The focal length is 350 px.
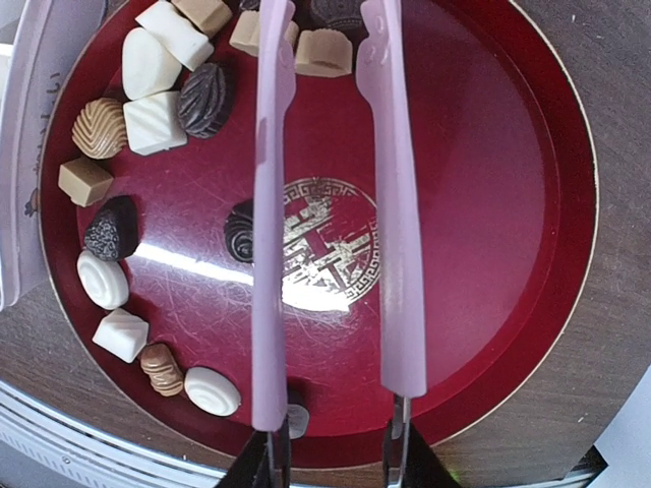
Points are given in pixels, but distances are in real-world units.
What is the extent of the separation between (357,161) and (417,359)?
0.111 metres

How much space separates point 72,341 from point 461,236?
26.4cm

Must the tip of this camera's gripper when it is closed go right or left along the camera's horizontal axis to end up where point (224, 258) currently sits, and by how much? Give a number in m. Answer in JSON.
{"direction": "left", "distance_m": 0.056}

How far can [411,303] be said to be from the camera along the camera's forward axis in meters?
0.070

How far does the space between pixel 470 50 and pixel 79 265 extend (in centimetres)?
23.5

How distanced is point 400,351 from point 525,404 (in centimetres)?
23.5

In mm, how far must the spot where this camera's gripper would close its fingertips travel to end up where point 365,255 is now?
96

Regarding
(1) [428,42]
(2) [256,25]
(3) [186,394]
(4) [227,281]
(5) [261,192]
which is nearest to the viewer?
(5) [261,192]

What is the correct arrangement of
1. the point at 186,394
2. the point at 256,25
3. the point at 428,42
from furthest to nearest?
1. the point at 186,394
2. the point at 428,42
3. the point at 256,25

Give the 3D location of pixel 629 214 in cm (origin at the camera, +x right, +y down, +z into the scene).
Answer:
(20.8, -1.9, 17.7)

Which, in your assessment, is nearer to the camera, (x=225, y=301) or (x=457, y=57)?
(x=457, y=57)

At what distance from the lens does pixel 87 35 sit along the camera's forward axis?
12.4 centimetres

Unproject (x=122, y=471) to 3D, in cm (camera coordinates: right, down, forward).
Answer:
(-20.0, 22.1, 23.8)

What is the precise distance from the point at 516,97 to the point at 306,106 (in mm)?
108

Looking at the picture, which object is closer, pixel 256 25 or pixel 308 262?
pixel 256 25

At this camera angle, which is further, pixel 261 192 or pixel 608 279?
pixel 608 279

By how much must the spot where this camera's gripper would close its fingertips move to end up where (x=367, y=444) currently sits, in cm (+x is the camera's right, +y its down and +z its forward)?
(2.4, 8.5, 11.6)

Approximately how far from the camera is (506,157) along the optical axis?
16.2 cm

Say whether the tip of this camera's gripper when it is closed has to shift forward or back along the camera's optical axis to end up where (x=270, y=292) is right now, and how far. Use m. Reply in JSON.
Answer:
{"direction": "back", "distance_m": 0.018}

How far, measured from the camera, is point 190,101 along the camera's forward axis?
0.132 metres

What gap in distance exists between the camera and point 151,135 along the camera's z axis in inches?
5.35

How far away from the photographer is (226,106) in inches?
5.47

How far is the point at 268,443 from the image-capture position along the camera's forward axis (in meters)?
0.073

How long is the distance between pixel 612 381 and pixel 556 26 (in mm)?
301

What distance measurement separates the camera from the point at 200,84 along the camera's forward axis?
0.428ft

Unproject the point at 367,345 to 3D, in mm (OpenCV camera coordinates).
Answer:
(21, 60, 193)

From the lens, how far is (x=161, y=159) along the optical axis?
0.155 metres
